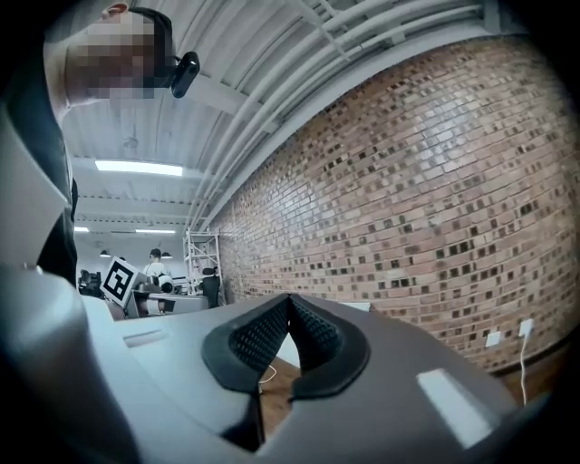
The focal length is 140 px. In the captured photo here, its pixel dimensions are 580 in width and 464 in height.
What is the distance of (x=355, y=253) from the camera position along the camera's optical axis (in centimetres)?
84.6

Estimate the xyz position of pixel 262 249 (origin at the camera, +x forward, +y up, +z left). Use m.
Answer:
(1.573, -0.252, 0.333)

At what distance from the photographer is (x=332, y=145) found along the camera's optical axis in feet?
3.184

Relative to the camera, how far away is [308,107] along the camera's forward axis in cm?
112.0

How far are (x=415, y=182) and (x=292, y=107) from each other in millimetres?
1678

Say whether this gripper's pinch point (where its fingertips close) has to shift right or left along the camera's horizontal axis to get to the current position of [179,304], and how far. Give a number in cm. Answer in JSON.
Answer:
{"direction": "left", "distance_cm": 16.8}

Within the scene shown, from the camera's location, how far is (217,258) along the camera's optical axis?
260.8 cm

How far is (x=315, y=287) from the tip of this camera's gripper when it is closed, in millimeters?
1060

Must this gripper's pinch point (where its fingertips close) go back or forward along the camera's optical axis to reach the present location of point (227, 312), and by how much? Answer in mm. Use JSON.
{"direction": "back", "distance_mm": 40}

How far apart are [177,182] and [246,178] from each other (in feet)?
4.990

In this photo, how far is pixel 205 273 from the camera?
6.913ft

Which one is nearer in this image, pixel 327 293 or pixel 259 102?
pixel 327 293

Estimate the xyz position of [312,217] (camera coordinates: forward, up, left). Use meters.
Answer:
(1.098, 0.084, -0.174)

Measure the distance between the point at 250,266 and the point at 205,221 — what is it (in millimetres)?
2809

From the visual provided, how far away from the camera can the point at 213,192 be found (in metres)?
2.333

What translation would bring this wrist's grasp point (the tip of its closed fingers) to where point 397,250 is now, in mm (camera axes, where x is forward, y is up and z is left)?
(558, -75, -618)

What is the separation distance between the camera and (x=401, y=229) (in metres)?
0.655

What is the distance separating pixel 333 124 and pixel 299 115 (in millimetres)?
484

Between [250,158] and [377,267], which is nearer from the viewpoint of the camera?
[377,267]

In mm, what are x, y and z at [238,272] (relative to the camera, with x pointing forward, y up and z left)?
(2007, -689, 811)

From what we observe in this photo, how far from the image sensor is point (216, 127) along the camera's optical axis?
1.496 m

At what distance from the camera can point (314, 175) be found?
108.6 cm

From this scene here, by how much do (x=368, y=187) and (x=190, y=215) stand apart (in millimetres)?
3846

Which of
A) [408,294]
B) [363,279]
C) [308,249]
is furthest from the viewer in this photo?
[308,249]

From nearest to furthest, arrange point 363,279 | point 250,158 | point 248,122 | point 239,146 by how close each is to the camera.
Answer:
point 363,279 → point 248,122 → point 239,146 → point 250,158

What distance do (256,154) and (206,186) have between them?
1.192 m

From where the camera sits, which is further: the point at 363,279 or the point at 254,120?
the point at 254,120
